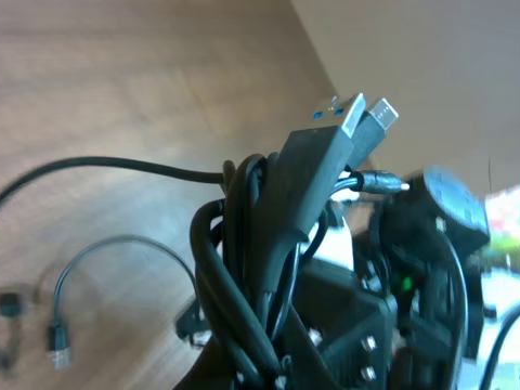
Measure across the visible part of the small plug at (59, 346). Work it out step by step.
Physical size ≈ 3.3 cm
Opposite edges: (59, 322), (59, 368)
Size in pixels = 368 - 322 = 46 px
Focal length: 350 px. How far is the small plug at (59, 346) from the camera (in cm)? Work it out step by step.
Distance = focal length · physical size / size in pixels = 350 · 3.3 / 46 = 25.1 cm
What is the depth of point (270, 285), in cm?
8.6
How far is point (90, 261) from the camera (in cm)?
29.5
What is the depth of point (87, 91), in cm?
34.2
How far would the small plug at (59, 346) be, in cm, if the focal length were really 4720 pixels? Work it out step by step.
Distance = focal length · physical size / size in pixels = 4720 · 3.3 / 46 = 338.6 cm
